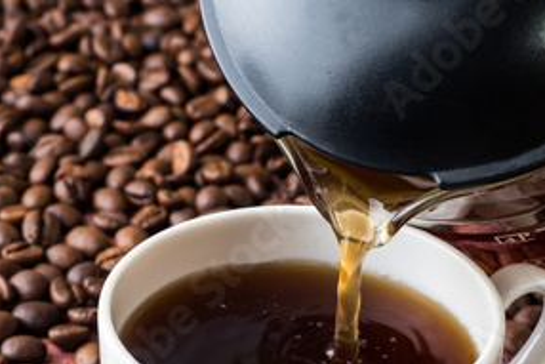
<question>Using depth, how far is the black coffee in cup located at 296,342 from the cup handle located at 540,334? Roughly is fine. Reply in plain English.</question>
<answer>Looks like 0.05 metres.</answer>
